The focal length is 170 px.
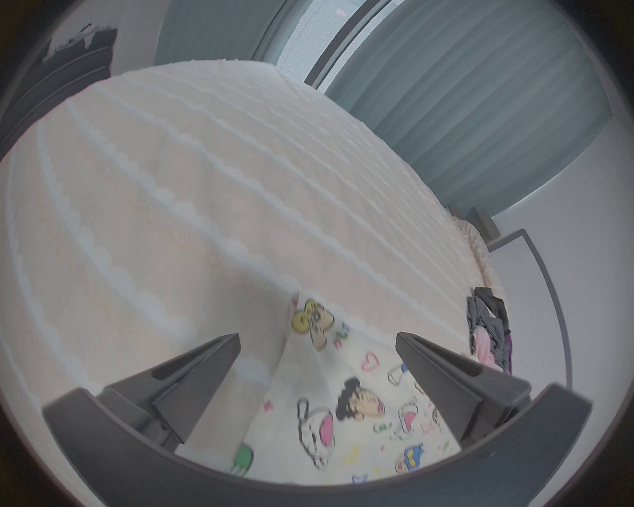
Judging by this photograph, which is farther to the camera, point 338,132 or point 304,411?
point 338,132

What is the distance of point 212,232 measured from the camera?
0.13 m

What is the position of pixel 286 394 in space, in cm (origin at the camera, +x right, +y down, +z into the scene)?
(-2.3, 10.8, 10.8)

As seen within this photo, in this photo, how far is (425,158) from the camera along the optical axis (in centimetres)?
101.6

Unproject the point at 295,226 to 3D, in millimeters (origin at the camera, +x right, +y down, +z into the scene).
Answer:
(-23, -29, 188)

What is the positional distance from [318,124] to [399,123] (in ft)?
3.01

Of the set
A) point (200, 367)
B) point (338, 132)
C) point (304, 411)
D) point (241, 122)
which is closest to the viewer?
point (200, 367)

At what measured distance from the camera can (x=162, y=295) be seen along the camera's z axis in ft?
0.31

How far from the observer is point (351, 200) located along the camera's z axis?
0.919 feet

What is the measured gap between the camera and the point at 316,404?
4.40 inches

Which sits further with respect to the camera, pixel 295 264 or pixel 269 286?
pixel 295 264

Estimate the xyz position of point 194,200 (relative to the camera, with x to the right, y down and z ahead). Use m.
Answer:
(-0.113, -0.050, 0.136)

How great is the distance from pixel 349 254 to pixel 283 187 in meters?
0.12

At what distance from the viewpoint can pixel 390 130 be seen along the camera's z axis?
954mm

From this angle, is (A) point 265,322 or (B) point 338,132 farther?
(B) point 338,132

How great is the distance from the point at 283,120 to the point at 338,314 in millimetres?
375

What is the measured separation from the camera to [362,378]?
140 millimetres

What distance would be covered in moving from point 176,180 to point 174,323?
0.13 metres

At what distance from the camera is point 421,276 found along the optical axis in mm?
306

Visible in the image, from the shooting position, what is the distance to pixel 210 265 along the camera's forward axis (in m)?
0.12

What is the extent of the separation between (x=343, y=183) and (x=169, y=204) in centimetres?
26.2

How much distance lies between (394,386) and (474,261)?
3.438 feet

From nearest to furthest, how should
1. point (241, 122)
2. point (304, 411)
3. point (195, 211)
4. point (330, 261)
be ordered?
point (304, 411) → point (195, 211) → point (330, 261) → point (241, 122)
